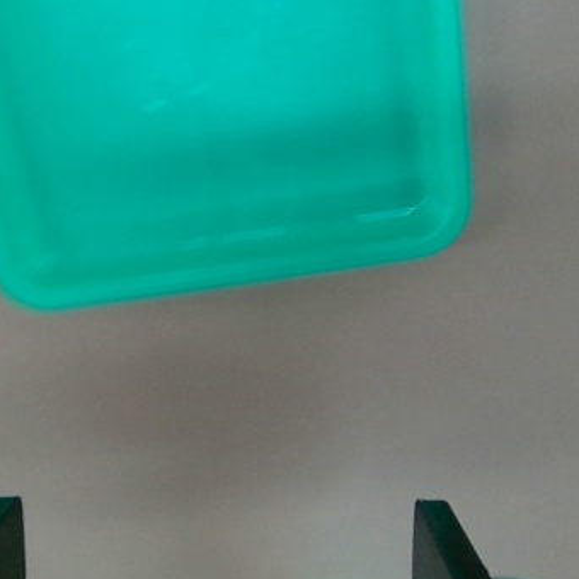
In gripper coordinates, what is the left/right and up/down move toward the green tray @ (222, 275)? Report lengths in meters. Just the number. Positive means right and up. (-0.018, 0.029)
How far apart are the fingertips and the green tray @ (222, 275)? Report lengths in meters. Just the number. 0.302
